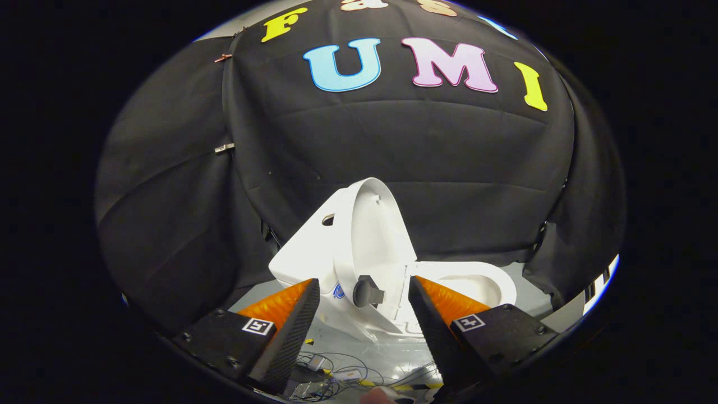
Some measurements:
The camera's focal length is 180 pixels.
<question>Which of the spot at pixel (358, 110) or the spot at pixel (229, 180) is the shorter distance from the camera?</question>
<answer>Comparing the spot at pixel (358, 110) with the spot at pixel (229, 180), the nearer to the camera is the spot at pixel (358, 110).</answer>
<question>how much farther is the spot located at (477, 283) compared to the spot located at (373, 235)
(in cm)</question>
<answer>With the spot located at (373, 235) set to zero depth, the spot located at (477, 283) sits at 8.3 centimeters.</answer>
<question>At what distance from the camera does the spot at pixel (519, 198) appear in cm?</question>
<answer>From the lens, the spot at pixel (519, 198) is about 68.2 centimeters away.</answer>
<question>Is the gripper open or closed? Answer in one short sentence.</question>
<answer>The gripper is open.</answer>
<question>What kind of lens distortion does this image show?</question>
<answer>Wide-angle fisheye distortion</answer>
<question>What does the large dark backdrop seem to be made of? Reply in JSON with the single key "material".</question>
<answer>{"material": "fabric"}</answer>
